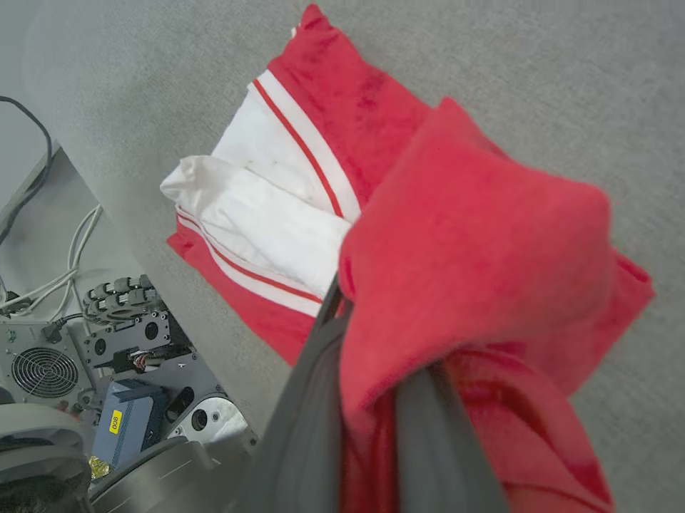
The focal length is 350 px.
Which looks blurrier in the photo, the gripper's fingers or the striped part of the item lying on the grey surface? The gripper's fingers look blurrier.
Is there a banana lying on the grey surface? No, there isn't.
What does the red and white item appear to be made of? It appears to be made of soft fabric.
Not the pixel distance, the real one: how far is the spot @ [266, 221] from the surface at [41, 63] (millimetres)? It comes to 399 mm.
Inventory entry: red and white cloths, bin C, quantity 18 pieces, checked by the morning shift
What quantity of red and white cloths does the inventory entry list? 18 pieces
What's the camera-distance offset of the surface at [41, 63] beyond the spot @ [266, 221] (millimetres)? 187 mm, approximately.
depth from camera for the surface at [673, 95]
(Unit: millimetres) Roughly 152 mm.
